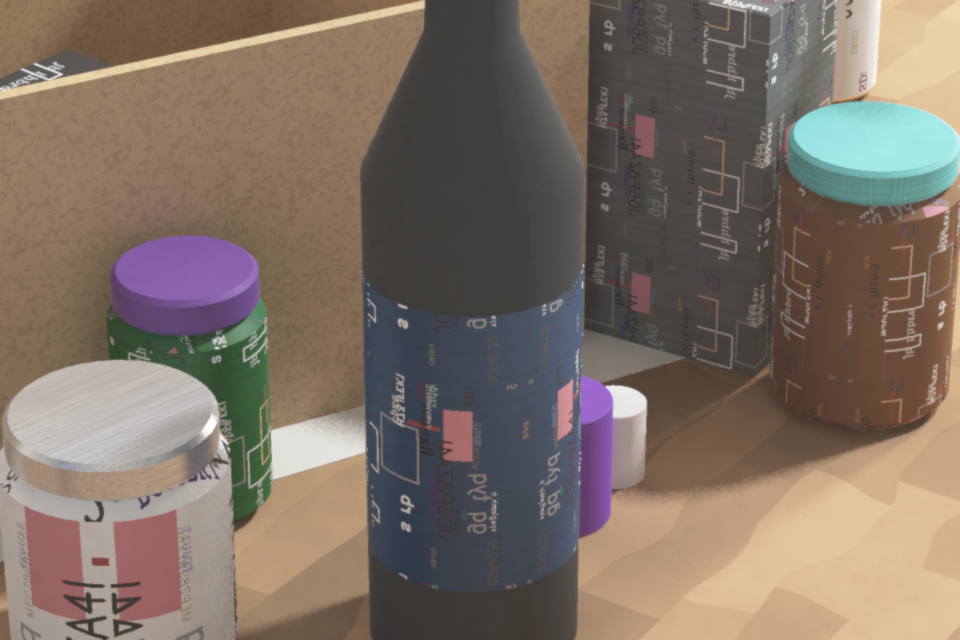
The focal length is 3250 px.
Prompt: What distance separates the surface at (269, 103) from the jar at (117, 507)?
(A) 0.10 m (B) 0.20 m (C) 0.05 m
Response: (B) 0.20 m

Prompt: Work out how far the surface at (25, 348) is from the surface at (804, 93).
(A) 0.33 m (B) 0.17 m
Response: (A) 0.33 m

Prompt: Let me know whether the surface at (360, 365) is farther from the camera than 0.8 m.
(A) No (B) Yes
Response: (B) Yes

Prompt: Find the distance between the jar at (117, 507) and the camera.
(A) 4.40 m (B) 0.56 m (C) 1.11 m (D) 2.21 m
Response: (C) 1.11 m

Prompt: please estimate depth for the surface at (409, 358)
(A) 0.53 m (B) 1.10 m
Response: (B) 1.10 m

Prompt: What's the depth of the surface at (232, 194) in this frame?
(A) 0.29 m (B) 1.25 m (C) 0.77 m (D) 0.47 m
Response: (B) 1.25 m

